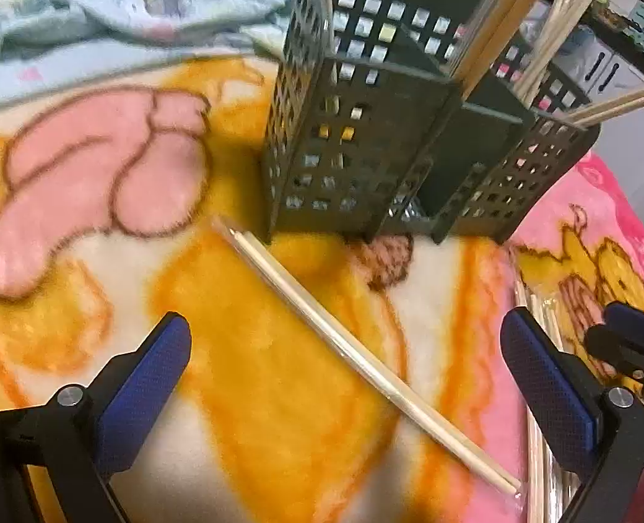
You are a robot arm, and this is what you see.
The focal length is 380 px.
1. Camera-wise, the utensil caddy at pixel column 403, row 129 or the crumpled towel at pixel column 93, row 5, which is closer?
utensil caddy
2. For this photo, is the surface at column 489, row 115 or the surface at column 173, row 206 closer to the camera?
surface at column 489, row 115
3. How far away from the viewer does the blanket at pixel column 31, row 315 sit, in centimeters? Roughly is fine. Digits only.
13
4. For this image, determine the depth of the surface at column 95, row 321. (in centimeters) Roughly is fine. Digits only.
15
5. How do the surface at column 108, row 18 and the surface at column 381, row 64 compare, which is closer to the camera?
surface at column 381, row 64
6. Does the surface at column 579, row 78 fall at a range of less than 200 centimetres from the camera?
yes
